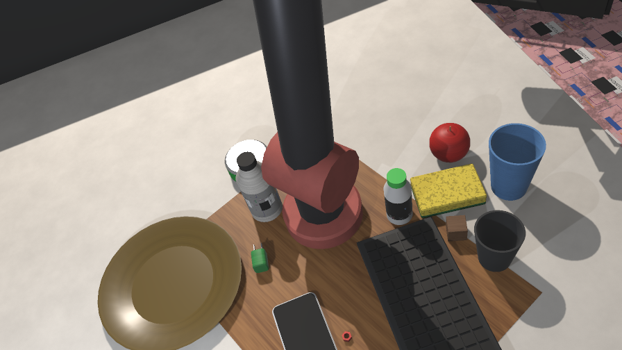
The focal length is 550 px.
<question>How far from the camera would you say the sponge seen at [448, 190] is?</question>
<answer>91.6 cm</answer>
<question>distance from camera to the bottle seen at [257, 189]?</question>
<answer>89.5 cm</answer>
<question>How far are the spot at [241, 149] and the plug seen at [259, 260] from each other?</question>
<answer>23.5 cm</answer>
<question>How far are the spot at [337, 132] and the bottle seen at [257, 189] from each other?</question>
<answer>24.5 cm</answer>
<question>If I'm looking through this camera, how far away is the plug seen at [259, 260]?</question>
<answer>89.9 cm</answer>
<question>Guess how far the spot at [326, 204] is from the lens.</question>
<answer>81.6 cm</answer>
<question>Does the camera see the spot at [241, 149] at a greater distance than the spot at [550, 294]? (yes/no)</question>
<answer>yes</answer>
